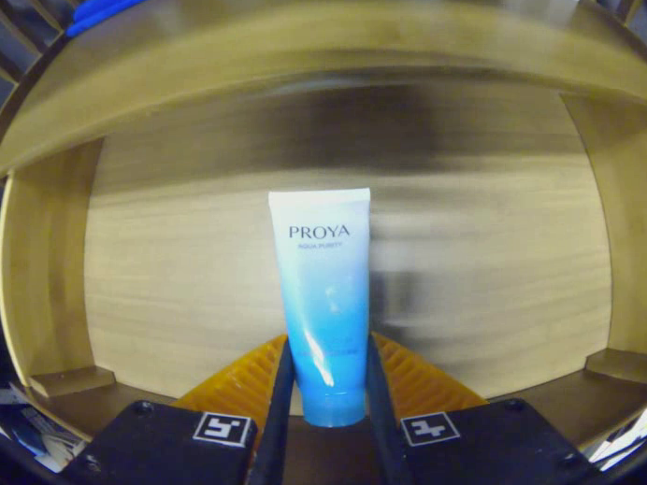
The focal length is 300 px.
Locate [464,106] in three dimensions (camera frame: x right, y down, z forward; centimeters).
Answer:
(10.7, -11.7, 18.8)

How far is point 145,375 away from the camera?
0.179 m

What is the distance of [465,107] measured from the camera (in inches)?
7.40

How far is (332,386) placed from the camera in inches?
4.56

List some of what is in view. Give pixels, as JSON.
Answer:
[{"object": "open drawer", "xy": [475, 253]}, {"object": "flat countertop", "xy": [307, 1]}]

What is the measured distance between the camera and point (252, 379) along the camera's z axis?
10.0 cm

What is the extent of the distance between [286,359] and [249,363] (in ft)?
0.054

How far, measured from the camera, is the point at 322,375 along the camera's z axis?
0.380 feet

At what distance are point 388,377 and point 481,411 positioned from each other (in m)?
0.042

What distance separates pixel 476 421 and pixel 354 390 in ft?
0.224

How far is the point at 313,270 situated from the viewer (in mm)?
109

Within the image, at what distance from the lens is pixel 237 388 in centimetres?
9.3

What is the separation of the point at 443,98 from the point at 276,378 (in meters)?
0.231

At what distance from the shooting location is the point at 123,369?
0.596 ft

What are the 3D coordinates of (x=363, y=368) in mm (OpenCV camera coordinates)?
(17, 63, 120)
